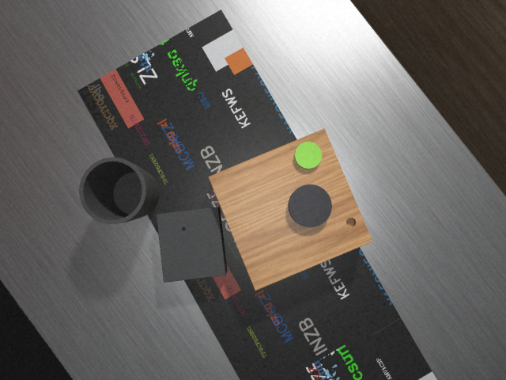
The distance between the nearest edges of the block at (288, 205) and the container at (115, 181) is 6.3 centimetres.
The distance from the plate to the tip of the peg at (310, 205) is 1.0 centimetres.
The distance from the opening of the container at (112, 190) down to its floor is 8.3 centimetres.
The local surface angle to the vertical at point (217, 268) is 90°.
